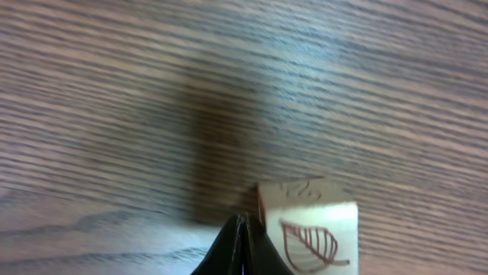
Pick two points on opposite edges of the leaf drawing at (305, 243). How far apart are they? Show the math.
True size: about 1.7 cm
Edges: (284, 249), (334, 237)
Size in the image = sqrt((334 - 284)^2 + (249 - 237)^2) = 51 px
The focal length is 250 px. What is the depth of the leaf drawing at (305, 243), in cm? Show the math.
Depth = focal length * true size / size in the image = 250 * 1.7 / 51 = 8.3 cm
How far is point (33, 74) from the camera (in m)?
0.100
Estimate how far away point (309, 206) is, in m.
0.085
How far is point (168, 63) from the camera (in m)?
0.101
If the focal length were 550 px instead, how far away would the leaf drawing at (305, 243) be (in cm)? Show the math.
Depth = focal length * true size / size in the image = 550 * 1.7 / 51 = 18.3 cm
